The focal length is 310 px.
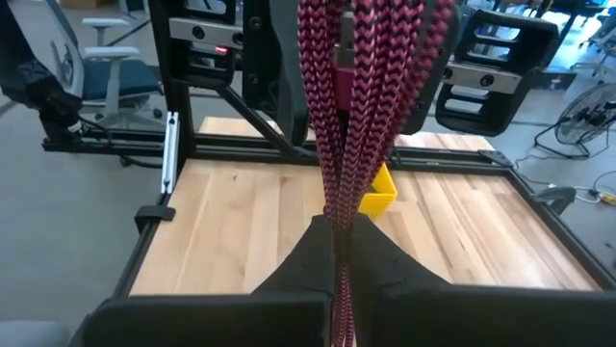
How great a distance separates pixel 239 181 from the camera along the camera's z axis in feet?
2.025

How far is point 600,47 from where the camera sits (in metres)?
4.123

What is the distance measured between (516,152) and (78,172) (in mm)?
3201

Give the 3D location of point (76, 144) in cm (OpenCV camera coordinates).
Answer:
(-46.8, -6.5, 63.2)

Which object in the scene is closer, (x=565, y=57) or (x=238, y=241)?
(x=238, y=241)

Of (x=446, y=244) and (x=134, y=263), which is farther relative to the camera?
(x=446, y=244)

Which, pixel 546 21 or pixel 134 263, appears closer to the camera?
pixel 546 21

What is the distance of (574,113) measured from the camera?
2.514m

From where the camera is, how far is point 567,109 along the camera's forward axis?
2.508 metres

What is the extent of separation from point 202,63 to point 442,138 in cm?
79.3

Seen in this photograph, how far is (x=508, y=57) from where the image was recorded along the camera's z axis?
150mm

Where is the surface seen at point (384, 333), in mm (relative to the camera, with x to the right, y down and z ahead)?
(15, 31, 60)

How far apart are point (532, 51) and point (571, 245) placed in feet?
1.927

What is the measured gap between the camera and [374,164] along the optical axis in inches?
3.58

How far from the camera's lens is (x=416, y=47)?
7.7cm

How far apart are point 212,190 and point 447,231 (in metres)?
0.441

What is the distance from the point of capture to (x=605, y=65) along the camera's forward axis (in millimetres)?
4012
